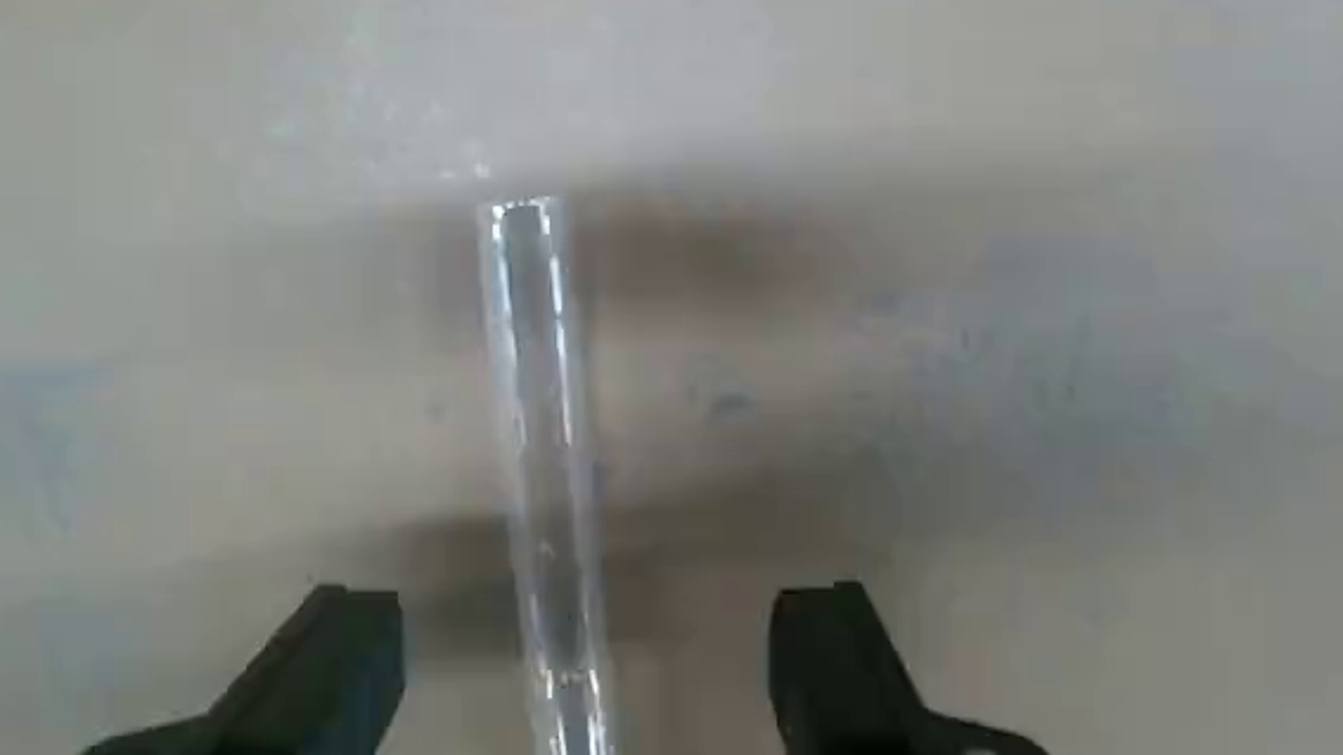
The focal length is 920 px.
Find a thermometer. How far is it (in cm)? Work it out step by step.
Location: (543, 524)
Edges: (509, 544), (592, 535)
Apparent span = √((592 − 509)² + (544 − 535)²) = 83 px
Real span ≈ 1.8 cm
Distance = focal length × real span ÷ apparent span = 920 × 1.8 ÷ 83 = 20.0 cm
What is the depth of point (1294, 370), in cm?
19.4
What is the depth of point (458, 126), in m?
0.184
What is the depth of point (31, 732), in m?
0.202
